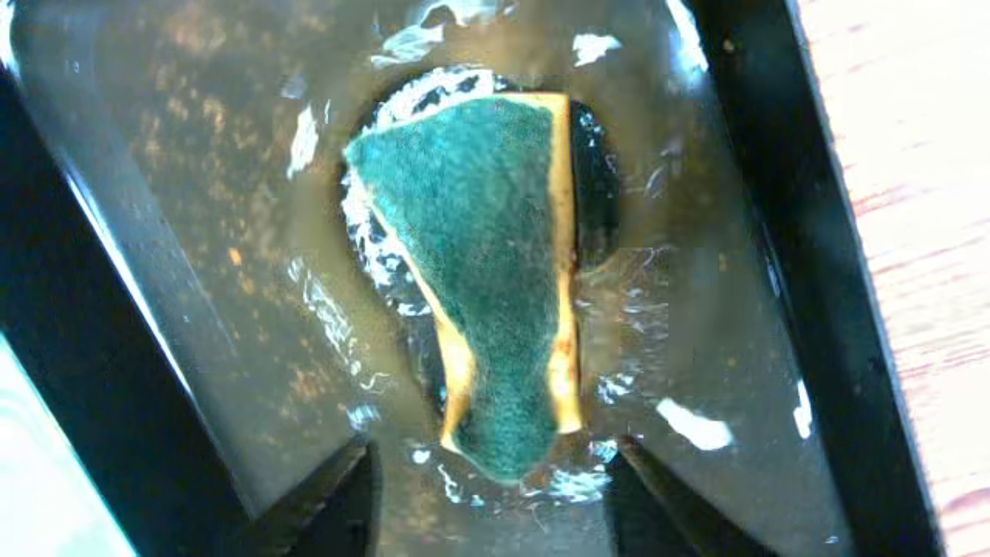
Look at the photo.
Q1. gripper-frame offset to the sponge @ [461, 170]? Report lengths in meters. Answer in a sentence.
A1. It needs 0.006 metres left, 0.047 metres up and 0.036 metres forward.

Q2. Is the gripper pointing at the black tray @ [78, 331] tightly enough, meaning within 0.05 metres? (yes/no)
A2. No.

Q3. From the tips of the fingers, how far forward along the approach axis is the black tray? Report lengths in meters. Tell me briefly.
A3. Approx. 0.046 metres.

